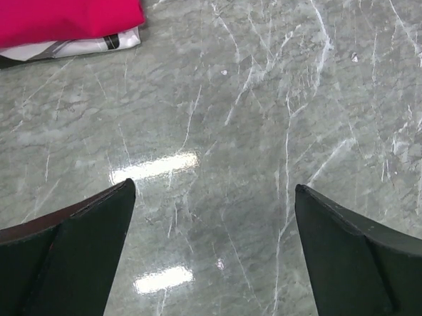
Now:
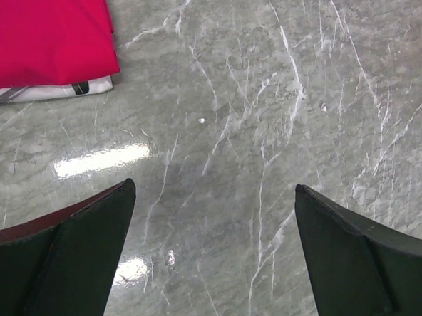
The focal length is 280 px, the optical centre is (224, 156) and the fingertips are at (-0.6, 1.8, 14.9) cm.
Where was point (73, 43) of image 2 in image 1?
out of view
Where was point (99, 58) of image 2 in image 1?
[126, 10]
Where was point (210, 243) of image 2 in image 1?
[233, 193]
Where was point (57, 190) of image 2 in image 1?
[91, 135]
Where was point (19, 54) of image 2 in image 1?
[59, 7]
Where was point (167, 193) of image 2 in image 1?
[190, 141]
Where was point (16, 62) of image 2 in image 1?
[56, 14]
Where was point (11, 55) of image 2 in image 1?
[52, 9]
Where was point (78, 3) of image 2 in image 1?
out of view
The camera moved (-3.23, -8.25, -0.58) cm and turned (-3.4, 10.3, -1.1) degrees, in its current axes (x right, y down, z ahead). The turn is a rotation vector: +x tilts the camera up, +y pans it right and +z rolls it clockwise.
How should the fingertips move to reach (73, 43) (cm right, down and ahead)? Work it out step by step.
In image 1: out of view, so can't triangulate
Depth by eye: about 26.5 cm
Right of the camera: about -14.5 cm
Down from the camera: about -10.8 cm
From the fingertips = (right, down, depth) - fingertips = (-14.5, -10.8, 26.5) - (-0.6, 1.8, 14.9) = (-13.9, -12.6, 11.6) cm
Would the fingertips close on that exact spot? no
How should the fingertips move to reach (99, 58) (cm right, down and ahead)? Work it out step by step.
In image 1: (126, 10)
Lens distortion: small
Corrected for the turn = (126, 10) rotated by (3.4, -10.3, 1.1) degrees = (64, -28)
Parallax in y = -28 - 58 = -86 px
Pixels from centre = -28 - 156 = -184 px
Depth = (focal length * move down - pixels from centre * move ahead) / parallax = (280 * (-8.25) - (-184) * (-0.58)) / (-86) = (-2310 - 106.72) / (-86) = -2416.72 / (-86) = 28.1 cm
Right of the camera: about -12.7 cm
Down from the camera: about -10.0 cm
From the fingertips = (right, down, depth) - fingertips = (-12.7, -10.0, 28.1) - (-0.6, 1.8, 14.9) = (-12.1, -11.8, 13.2) cm
Would the fingertips close on that exact spot? no
